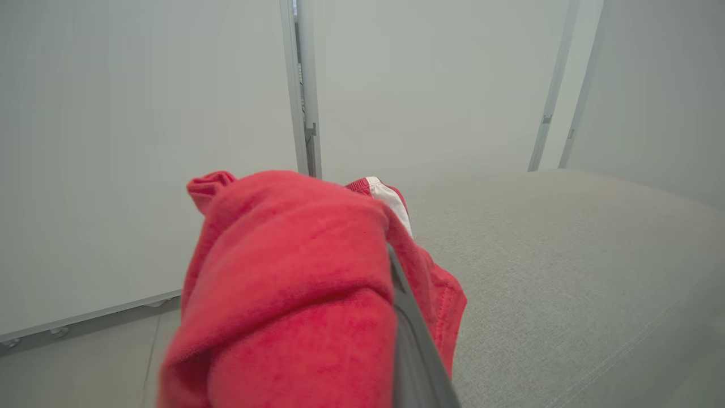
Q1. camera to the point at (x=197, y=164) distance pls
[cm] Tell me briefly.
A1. The range from the camera to the point at (x=197, y=164) is 70.1 cm.

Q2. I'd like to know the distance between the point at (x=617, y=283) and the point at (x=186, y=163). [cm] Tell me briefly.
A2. Between the point at (x=617, y=283) and the point at (x=186, y=163), the distance is 87.8 cm.

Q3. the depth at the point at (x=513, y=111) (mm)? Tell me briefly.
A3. The point at (x=513, y=111) lies at roughly 1103 mm from the camera.

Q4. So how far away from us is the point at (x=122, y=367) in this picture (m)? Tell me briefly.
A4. In this image, the depth of the point at (x=122, y=367) is roughly 0.663 m.

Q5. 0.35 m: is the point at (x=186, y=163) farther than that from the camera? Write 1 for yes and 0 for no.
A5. 1

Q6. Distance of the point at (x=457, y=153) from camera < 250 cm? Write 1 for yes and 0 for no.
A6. 1

